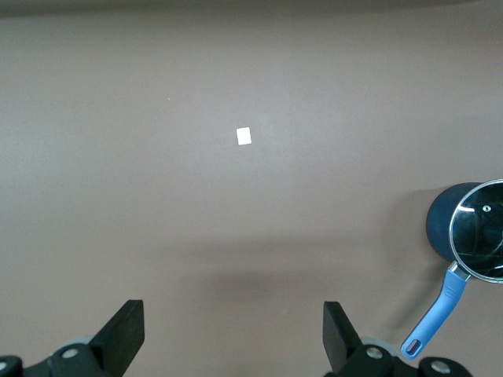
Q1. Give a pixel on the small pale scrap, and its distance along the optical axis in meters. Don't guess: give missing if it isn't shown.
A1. (x=244, y=136), 0.577 metres

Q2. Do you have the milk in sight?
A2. No

